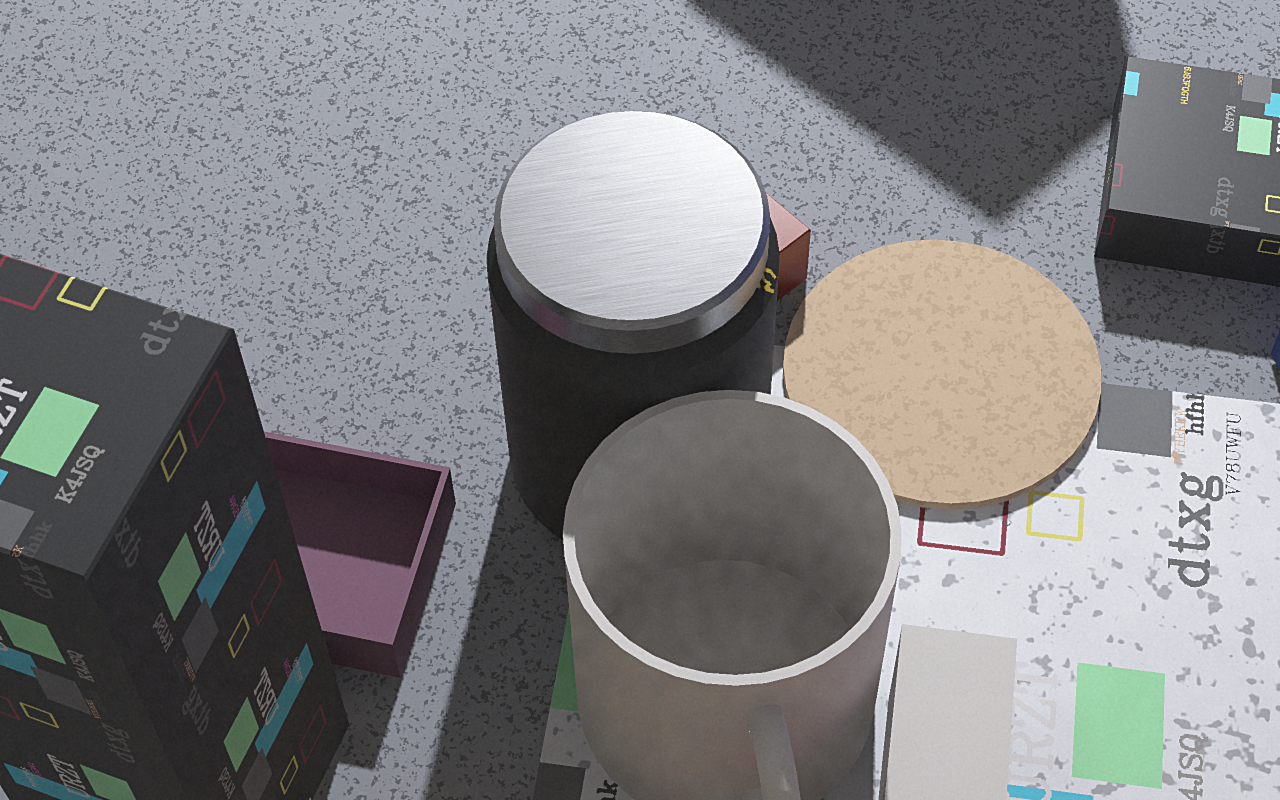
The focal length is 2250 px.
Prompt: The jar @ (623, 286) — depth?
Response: Around 0.607 m

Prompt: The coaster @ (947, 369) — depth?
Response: Around 0.741 m

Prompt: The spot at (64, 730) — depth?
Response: Around 0.557 m

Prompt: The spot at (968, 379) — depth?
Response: Around 0.739 m

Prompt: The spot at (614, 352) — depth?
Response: Around 0.611 m

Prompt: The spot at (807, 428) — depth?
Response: Around 0.627 m

